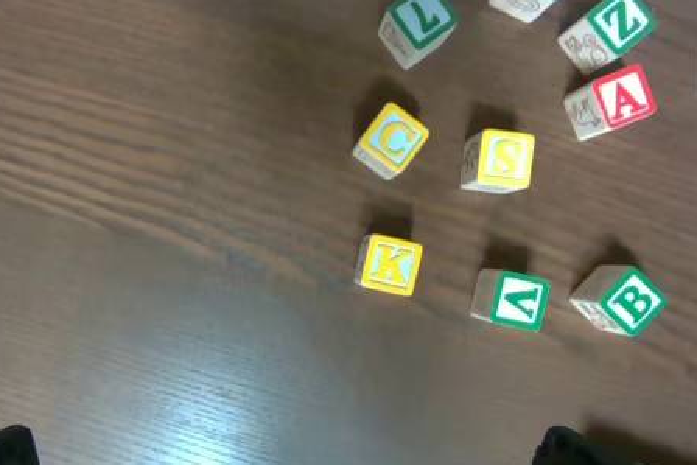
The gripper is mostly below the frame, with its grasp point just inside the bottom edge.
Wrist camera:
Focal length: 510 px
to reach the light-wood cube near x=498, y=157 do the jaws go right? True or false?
True
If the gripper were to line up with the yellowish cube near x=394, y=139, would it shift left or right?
Right
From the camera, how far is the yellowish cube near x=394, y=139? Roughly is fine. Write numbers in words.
Twenty-eight centimetres
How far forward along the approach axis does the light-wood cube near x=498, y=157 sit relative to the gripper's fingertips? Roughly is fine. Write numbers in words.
Twenty-one centimetres
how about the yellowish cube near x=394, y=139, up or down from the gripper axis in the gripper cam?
Up
